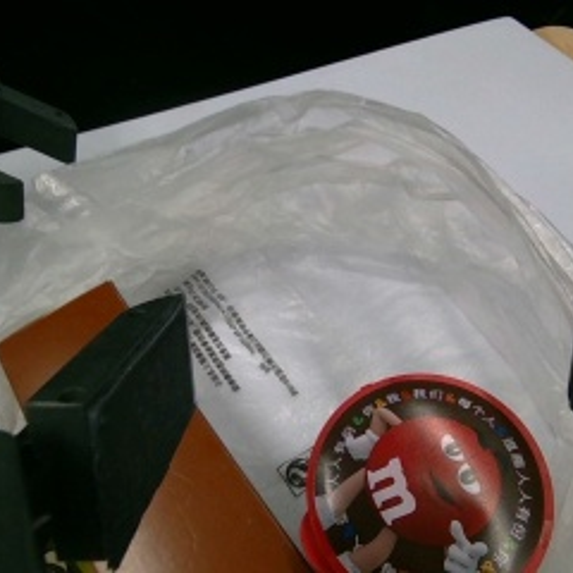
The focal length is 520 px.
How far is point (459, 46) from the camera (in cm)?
41.2
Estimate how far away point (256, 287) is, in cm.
26.6
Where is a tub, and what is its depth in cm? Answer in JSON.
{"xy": [423, 485], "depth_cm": 13.1}
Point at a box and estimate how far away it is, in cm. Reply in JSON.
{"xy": [192, 476], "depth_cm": 15.7}
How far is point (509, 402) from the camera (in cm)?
22.0
